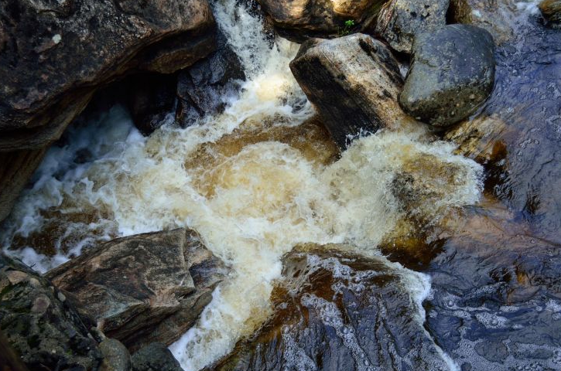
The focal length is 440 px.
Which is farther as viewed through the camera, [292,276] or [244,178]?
[244,178]

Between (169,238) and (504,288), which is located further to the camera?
(169,238)

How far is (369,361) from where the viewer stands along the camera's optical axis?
12.3 ft

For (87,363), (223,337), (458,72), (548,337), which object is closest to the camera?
(87,363)

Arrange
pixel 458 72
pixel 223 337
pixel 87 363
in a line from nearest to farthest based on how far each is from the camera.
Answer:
pixel 87 363 → pixel 223 337 → pixel 458 72

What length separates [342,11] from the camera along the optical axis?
658cm

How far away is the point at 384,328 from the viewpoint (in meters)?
3.92

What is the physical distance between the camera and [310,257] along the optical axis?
4.84 m

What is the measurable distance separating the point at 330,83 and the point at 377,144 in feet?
3.33

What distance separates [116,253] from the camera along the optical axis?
4430 mm

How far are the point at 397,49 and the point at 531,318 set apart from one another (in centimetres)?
403

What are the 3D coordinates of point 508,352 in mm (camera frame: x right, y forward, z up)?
(1905, 3658, -1392)

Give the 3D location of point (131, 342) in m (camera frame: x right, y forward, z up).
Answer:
(-1.42, 4.17, -1.50)

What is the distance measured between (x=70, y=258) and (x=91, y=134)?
228 cm

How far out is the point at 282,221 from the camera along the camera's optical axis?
219 inches

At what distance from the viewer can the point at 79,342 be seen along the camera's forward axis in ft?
9.01

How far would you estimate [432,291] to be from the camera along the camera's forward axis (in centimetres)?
417

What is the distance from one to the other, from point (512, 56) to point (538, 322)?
12.0 feet

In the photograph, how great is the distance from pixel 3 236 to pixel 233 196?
9.84 ft

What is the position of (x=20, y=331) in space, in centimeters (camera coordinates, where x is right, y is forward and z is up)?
(-154, 259, -87)

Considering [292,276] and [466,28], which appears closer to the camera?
[292,276]

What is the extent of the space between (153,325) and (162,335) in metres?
0.15

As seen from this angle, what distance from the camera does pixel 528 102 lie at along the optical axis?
5377 mm
